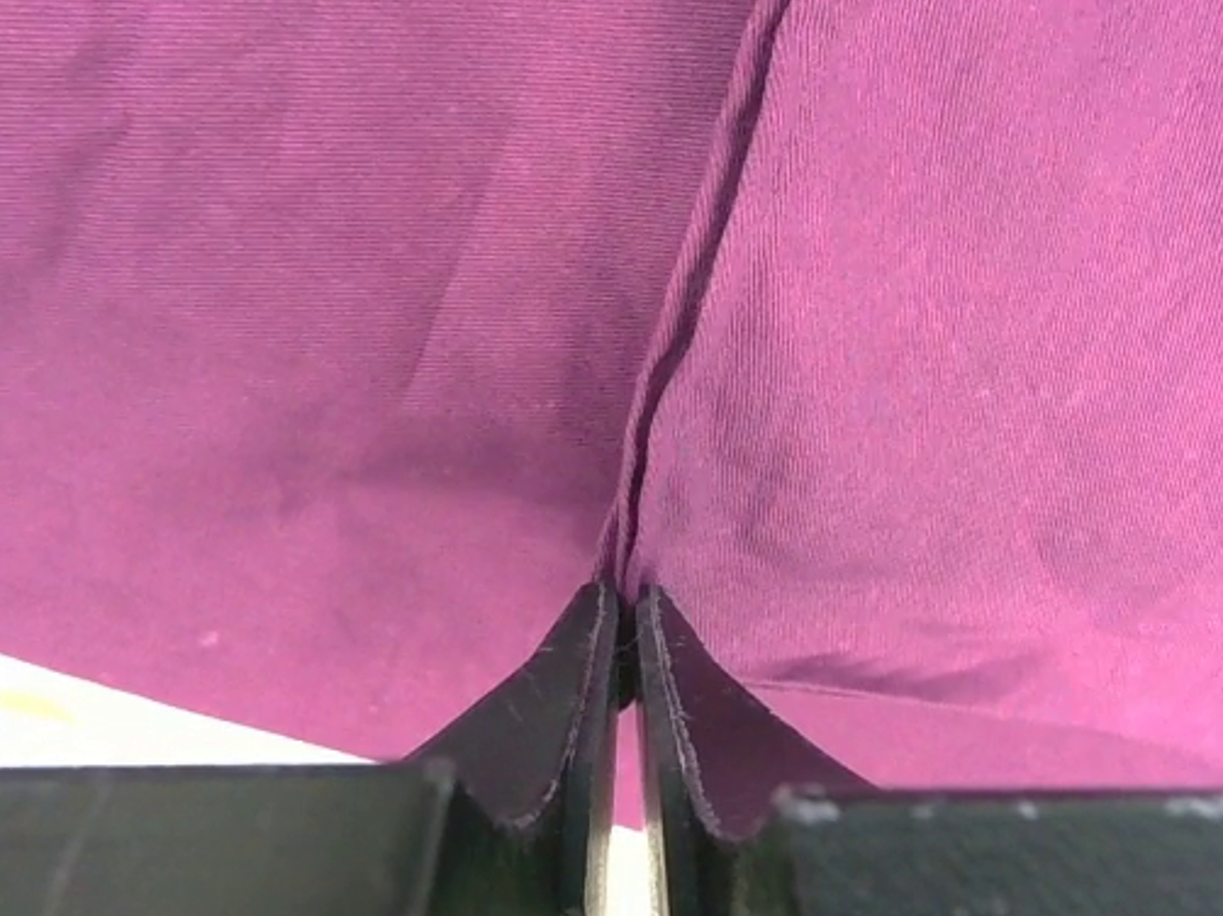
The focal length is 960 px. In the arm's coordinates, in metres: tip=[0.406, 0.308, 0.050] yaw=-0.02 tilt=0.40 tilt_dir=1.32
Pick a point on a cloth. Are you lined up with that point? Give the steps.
Cloth: pixel (339, 274)
Going straight down, the gripper lands at: (616, 546)
Error right in the picture ~ -0.042 m
Error up in the picture ~ 0.044 m
Picture right, in the arm's axes = (cos(yaw), sin(yaw)) = (cos(-0.02), sin(-0.02)) = (1.000, -0.020)
Picture up, in the arm's axes = (-sin(yaw), cos(yaw)) = (0.020, 1.000)
Move = error right * picture right + error up * picture up = -0.042 * (1.000, -0.020) + 0.044 * (0.020, 1.000) = (-0.041, 0.045) m
New position = tip + move = (0.406, 0.308) + (-0.041, 0.045) = (0.365, 0.353) m
Distance to move = sqrt((-0.041)**2 + 0.045**2) = 0.061 m
Lined up (within 0.02 m)? 0.061 >= 0.02, so no
